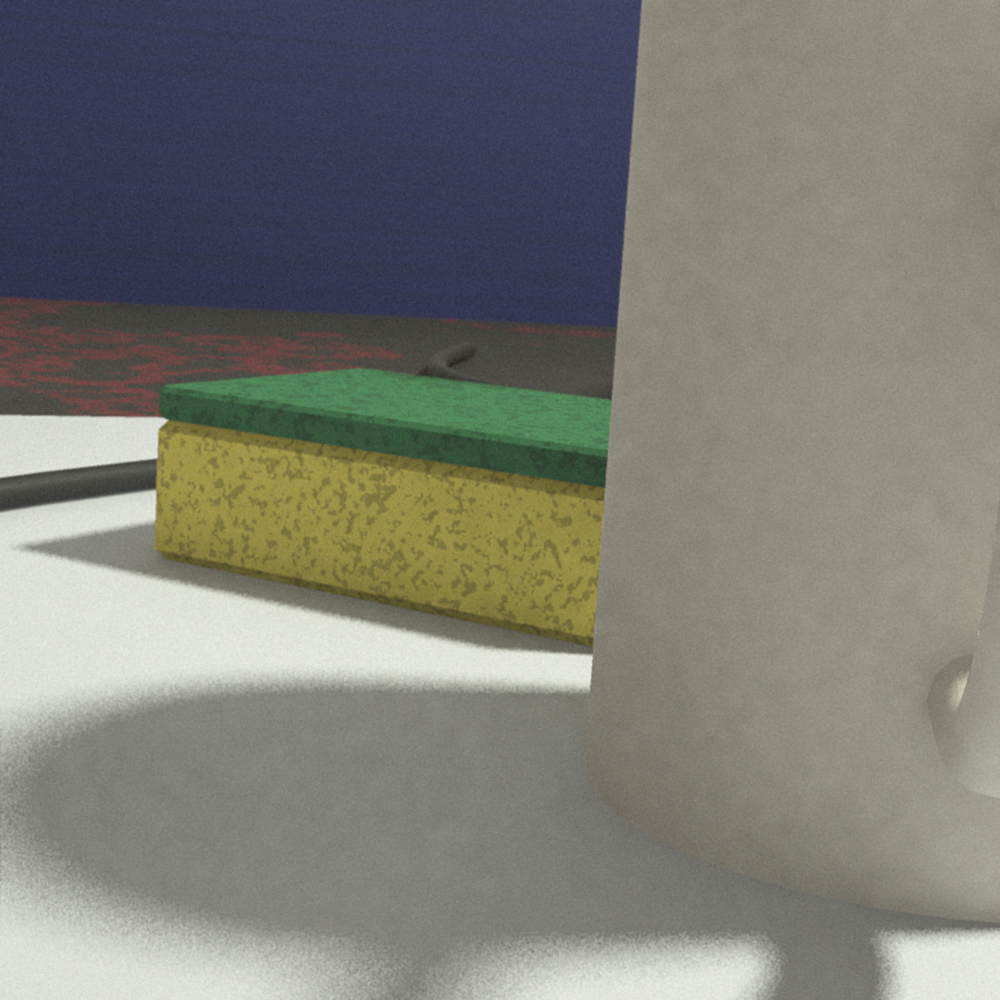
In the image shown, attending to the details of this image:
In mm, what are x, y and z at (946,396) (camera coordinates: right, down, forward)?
(44, -10, 180)

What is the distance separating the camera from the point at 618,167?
1.01 meters

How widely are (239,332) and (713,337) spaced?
652mm

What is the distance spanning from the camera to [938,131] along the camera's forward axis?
17.7 centimetres

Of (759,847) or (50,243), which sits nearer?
(759,847)

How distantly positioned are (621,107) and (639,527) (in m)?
0.83

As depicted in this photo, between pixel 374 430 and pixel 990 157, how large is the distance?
15.0cm

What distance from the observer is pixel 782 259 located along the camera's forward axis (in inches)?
7.35

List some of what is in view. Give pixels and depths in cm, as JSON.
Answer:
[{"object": "sponge", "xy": [392, 492], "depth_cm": 30.5}]

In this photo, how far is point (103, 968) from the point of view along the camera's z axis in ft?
0.54

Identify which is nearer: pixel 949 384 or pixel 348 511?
pixel 949 384

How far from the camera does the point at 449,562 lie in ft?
0.99

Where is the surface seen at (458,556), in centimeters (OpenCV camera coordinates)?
(-0.7, 0.9, 30.0)

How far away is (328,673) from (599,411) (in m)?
0.09

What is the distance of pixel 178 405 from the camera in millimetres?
327

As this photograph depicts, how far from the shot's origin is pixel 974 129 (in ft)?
0.58

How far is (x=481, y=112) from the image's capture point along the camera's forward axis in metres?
0.98

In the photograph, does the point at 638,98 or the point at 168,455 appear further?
the point at 168,455
